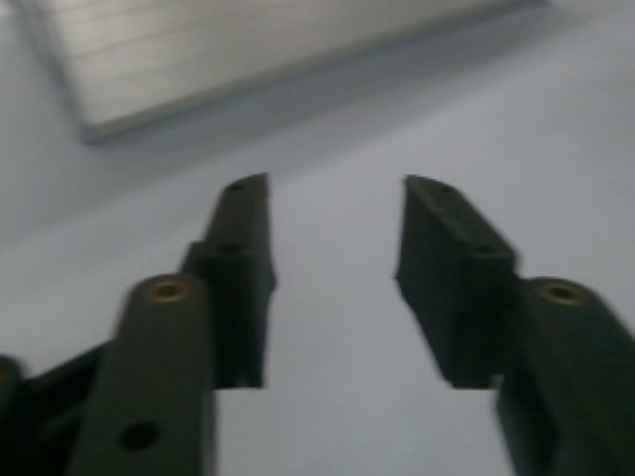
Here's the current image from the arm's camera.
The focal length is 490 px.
* **deeper of the point at <334, 268> and the point at <620, 182>:** the point at <620, 182>
* **the point at <354, 5> depth:** 0.360 metres
* **the point at <209, 168> depth:** 0.269 metres
* **viewer distance to the point at <51, 381>:** 0.068 metres
